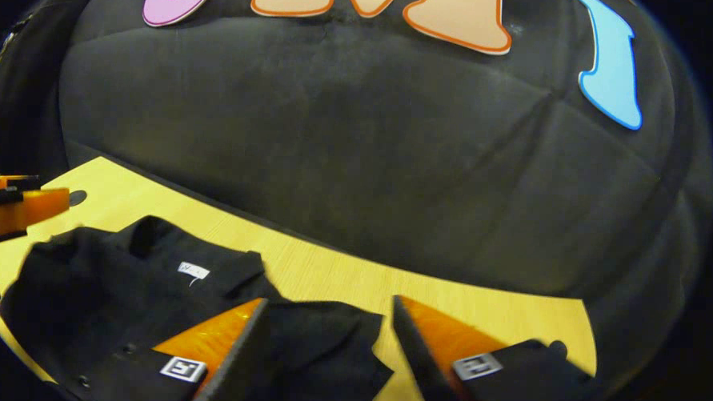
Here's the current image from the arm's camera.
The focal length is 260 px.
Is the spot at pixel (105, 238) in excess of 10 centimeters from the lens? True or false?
True
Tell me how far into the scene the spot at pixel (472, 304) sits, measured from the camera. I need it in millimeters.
About 281 millimeters.
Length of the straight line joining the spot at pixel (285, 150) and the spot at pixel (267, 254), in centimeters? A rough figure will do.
Straight line: 15 centimeters.
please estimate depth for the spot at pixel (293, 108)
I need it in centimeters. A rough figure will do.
About 30 centimeters from the camera.
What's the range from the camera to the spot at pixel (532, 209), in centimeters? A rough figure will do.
Looks like 31 centimeters.
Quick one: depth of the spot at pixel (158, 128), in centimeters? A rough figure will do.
About 33 centimeters.
